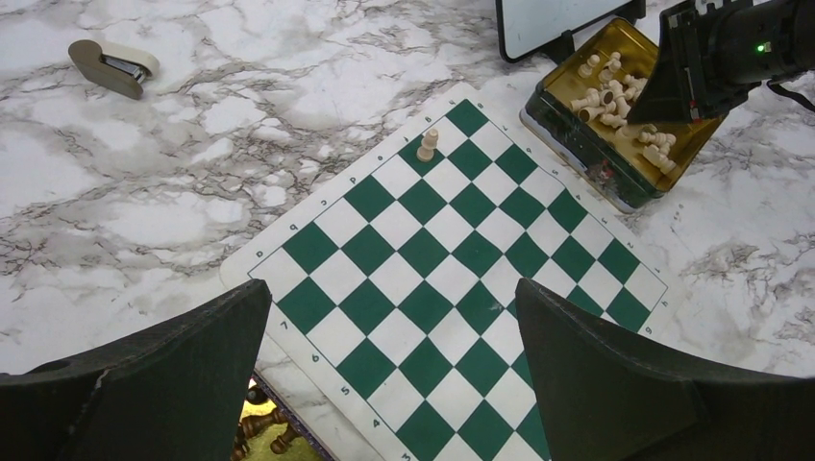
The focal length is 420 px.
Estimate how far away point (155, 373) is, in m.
0.081
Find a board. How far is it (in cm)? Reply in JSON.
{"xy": [391, 261], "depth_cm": 38.5}
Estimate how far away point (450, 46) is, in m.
0.491
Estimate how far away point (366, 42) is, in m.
0.470
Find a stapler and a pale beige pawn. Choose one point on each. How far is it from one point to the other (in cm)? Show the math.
Stapler: at (117, 66), depth ≈ 37.8 cm
Pale beige pawn: at (586, 69), depth ≈ 50.1 cm
Offset in the image plane ≈ 48.4 cm
Depth offset = 50.1 − 37.8 = 12.3 cm
Straight-line distance = √(offset in the image plane² + depth offset²) = √(48.4² + 12.3²) = 49.9 cm
